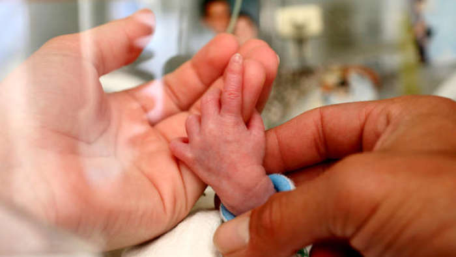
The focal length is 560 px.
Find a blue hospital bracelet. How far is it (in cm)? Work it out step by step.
Location: (277, 186)
Edges: (221, 216), (289, 179)
Span in pixels = √((289 - 221)² + (216 - 179)²) = 77 px
Actual span ≈ 2.9 cm
Depth = focal length × actual span / span in pixels = 560 × 2.9 / 77 = 21.1 cm
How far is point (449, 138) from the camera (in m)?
0.174
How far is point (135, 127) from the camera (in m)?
0.242
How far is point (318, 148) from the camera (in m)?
0.226
